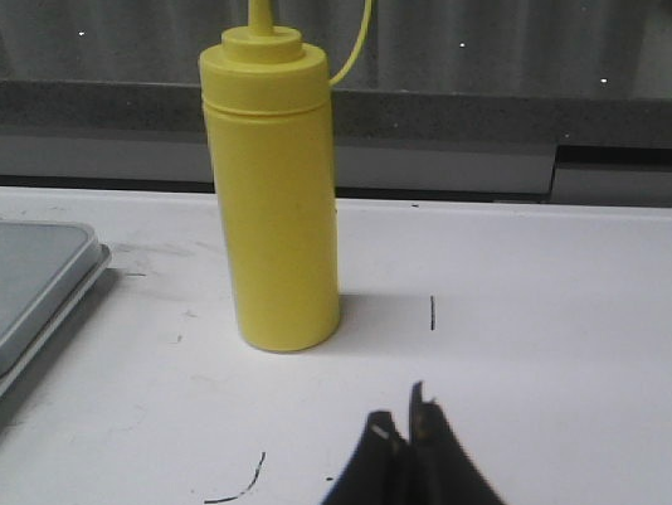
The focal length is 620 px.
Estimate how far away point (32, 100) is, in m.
0.500
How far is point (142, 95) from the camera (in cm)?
49.4
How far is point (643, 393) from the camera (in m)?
0.347
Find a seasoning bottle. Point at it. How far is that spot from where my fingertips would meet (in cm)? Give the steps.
Where the fingertips would meet: at (410, 456), depth ~ 11.7 cm
Seasoning bottle: at (271, 188), depth ~ 30.5 cm
Forward = object depth - fingertip depth = 30.5 - 11.7 = 18.8 cm
Right of the fingertips ~ -6.4 cm
Down from the fingertips ~ -8.0 cm
Distance = sqrt(forward**2 + right**2 + down**2) = sqrt(18.8**2 + (-6.4)**2 + (-8.0)**2) = 21.4 cm
